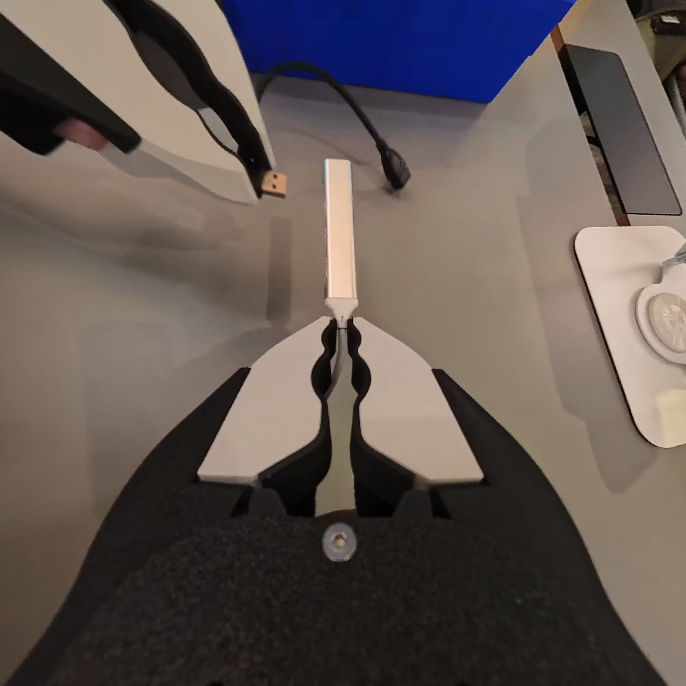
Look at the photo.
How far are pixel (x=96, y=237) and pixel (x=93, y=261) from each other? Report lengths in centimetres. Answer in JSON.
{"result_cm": 1.9}
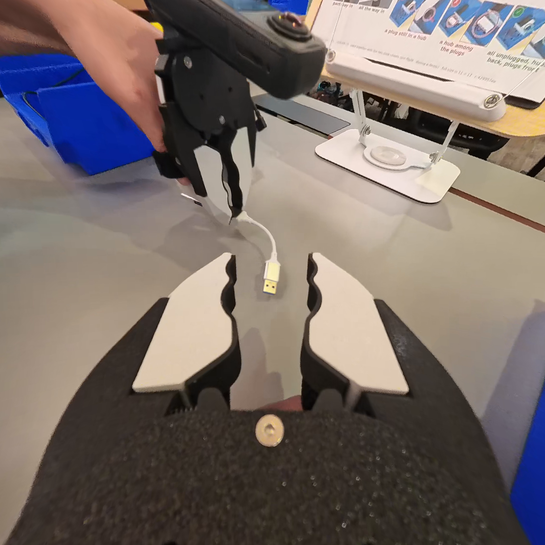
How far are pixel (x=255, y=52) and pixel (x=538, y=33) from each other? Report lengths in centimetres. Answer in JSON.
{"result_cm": 28.9}
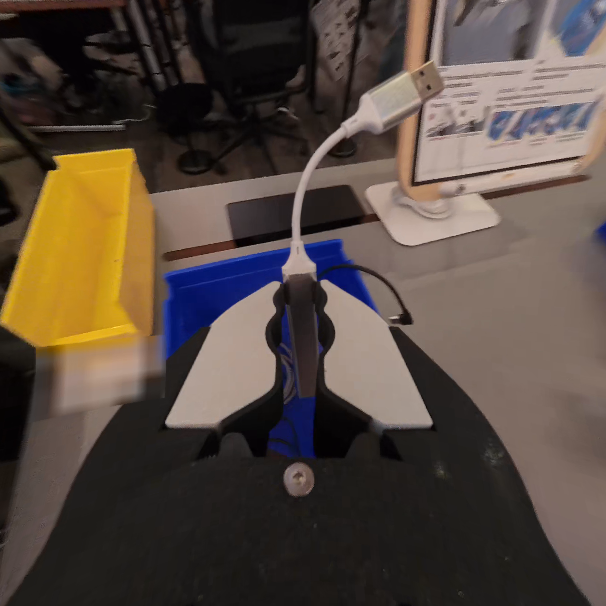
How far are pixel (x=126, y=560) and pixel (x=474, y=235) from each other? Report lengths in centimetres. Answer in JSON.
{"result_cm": 57.6}
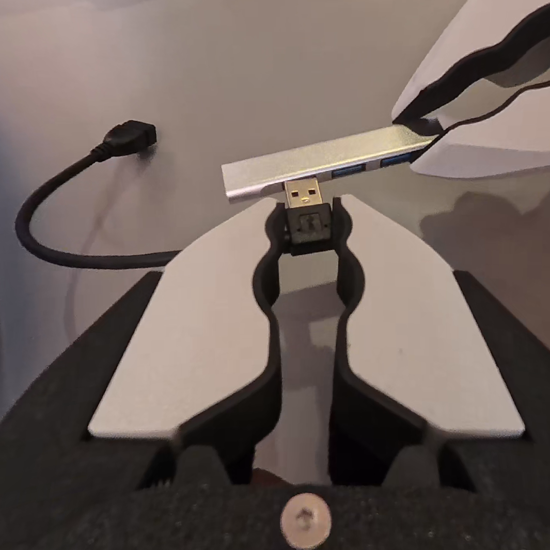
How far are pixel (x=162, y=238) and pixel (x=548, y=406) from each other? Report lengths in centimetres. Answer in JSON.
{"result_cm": 20.1}
